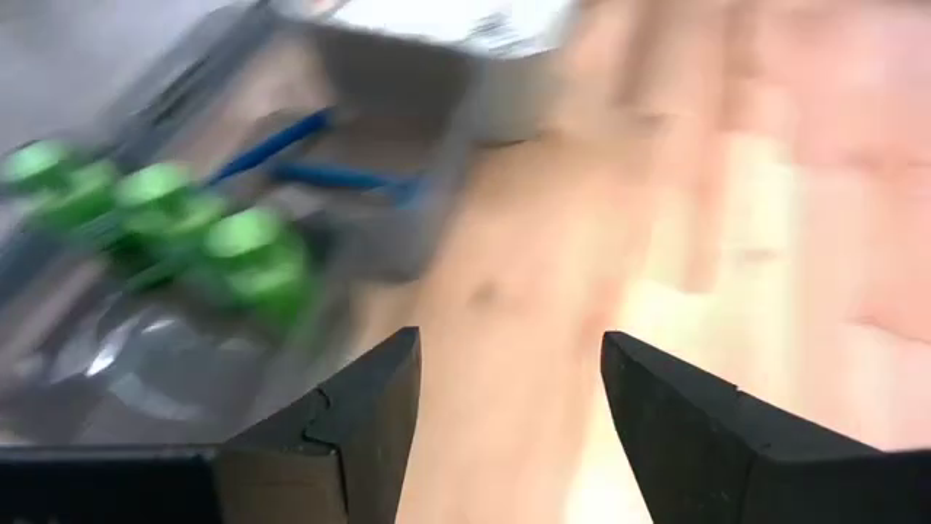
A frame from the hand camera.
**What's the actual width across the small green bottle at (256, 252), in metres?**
0.036

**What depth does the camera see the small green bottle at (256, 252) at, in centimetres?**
19.3

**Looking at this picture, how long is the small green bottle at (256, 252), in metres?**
0.054

